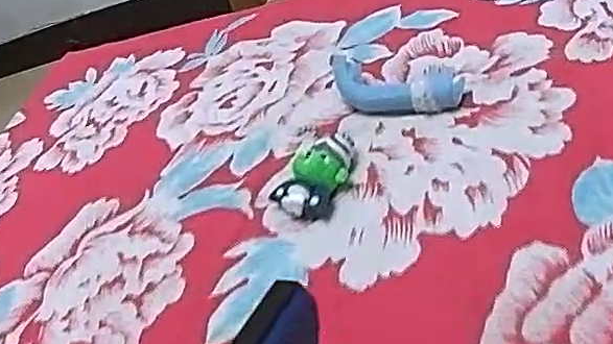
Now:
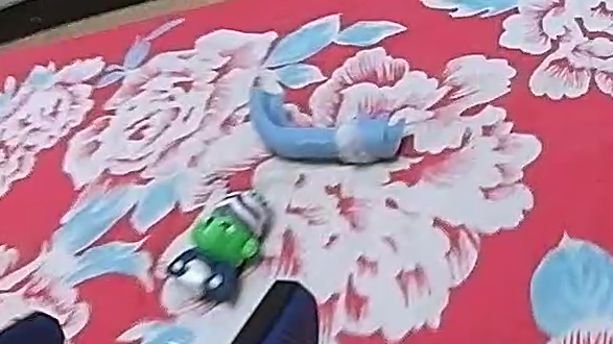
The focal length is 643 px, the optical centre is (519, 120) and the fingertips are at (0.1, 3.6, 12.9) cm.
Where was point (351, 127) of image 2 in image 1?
[423, 83]
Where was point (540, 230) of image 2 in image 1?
[577, 154]
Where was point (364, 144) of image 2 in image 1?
[434, 95]
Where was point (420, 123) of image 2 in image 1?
[476, 82]
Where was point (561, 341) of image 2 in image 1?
[597, 229]
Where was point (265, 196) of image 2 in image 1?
[352, 138]
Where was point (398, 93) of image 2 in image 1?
[456, 62]
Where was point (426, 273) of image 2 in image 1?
[488, 188]
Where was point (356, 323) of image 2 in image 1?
[433, 226]
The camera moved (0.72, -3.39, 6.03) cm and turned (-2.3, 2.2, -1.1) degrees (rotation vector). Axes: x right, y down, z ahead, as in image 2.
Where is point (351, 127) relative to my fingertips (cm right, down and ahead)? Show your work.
Same point in image 1: (423, 83)
Lens distortion: small
With the camera's turn undone = (423, 83) rotated by (2.3, -2.2, 1.1) degrees = (398, 55)
Shift in y = 55 - 127 = -72 px
Pixels from centre = 55 - 120 = -65 px
Depth = (focal length * move down - pixels from centre * move ahead) / shift = (643 * (-3.39) - (-65) * 6.03) / (-72) = (-2179.77 - (-391.95)) / (-72) = -1787.82 / (-72) = 24.8 cm
Right of the camera ~ -6.7 cm
Down from the camera ~ 0.3 cm
From the fingertips = (right, down, depth) - fingertips = (-6.7, 0.3, 24.8) - (0.1, 3.6, 12.9) = (-6.8, -3.3, 11.9) cm
Would closing now pinch that exact spot? no
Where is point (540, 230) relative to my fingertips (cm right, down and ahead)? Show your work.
Same point in image 1: (577, 154)
Lens distortion: small
With the camera's turn undone = (577, 154) rotated by (2.3, -2.2, 1.1) degrees = (552, 129)
Shift in y = 129 - 230 = -101 px
Pixels from centre = 129 - 120 = 9 px
Depth = (focal length * move down - pixels from centre * move ahead) / shift = (643 * (-3.39) - 9 * 6.03) / (-101) = (-2179.77 - 54.27) / (-101) = -2234.04 / (-101) = 22.1 cm
Right of the camera = (x - centre x) * depth / focal length = (540 - 519) * 22.1 / 643 = 0.7 cm
Down from the camera = (y - centre y) * depth / focal length = (230 - 120) * 22.1 / 643 = 3.8 cm
From the fingertips = (right, down, depth) - fingertips = (0.7, 3.8, 22.1) - (0.1, 3.6, 12.9) = (0.6, 0.2, 9.2) cm
Would closing now pinch that exact spot? no
